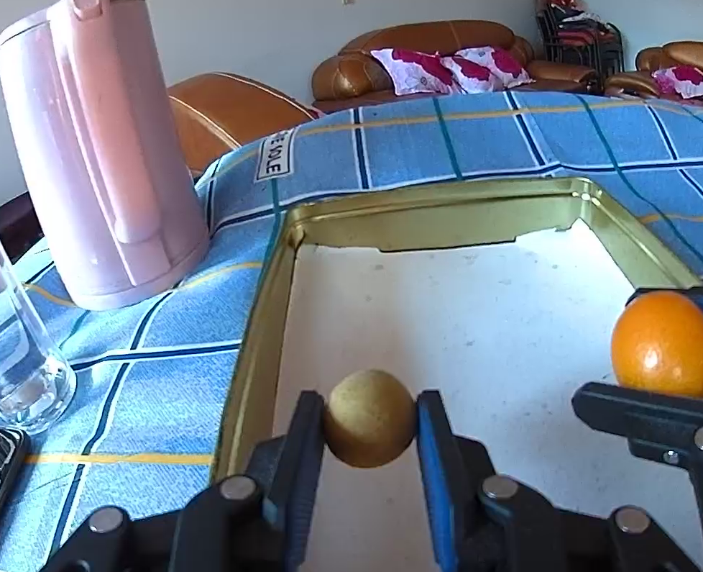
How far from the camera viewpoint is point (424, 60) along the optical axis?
2265 mm

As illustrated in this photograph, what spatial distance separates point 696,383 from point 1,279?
309 mm

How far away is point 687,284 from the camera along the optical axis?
0.156m

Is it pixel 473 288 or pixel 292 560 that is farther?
pixel 473 288

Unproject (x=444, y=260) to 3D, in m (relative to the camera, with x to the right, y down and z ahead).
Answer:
(0.058, -0.016, 0.269)

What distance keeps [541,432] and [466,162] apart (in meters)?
0.257

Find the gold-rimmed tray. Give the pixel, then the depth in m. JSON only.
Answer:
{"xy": [267, 291], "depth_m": 0.204}

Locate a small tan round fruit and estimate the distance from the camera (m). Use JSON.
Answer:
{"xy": [369, 426], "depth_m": 0.104}

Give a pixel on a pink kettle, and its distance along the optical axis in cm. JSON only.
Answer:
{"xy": [102, 147], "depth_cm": 20.5}

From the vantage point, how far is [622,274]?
22.2cm

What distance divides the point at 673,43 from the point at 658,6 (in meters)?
0.455

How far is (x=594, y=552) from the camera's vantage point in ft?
0.194

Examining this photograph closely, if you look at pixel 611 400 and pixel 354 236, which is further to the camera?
pixel 354 236

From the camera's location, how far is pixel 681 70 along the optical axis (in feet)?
7.713

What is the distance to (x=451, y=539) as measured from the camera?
68 millimetres

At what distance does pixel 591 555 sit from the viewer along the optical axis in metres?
0.059

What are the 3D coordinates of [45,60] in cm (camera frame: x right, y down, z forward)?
(-19.2, -14.0, 19.8)

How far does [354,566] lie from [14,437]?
20.8cm

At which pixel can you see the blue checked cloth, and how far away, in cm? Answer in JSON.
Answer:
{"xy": [526, 140], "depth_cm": 36.2}

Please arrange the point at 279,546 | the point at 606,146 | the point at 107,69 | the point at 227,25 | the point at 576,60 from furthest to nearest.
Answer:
the point at 576,60
the point at 227,25
the point at 606,146
the point at 107,69
the point at 279,546

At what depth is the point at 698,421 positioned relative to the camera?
8.1 cm
